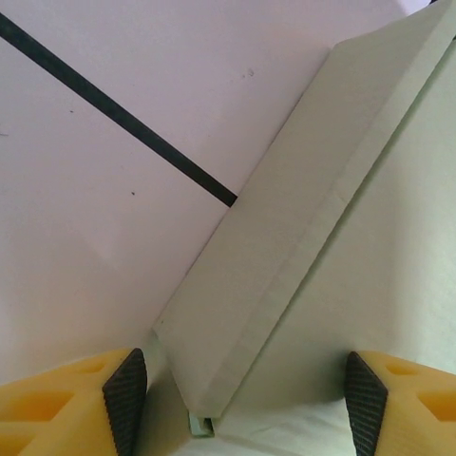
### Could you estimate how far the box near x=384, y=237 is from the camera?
Estimated at 0.091 m.

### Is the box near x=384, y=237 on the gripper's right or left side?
It's right for the box near x=384, y=237.

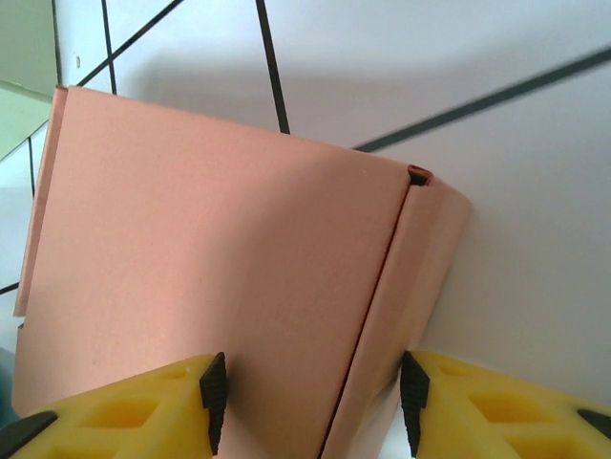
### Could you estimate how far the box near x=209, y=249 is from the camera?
Estimated at 0.101 m.

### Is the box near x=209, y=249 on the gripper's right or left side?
It's left for the box near x=209, y=249.

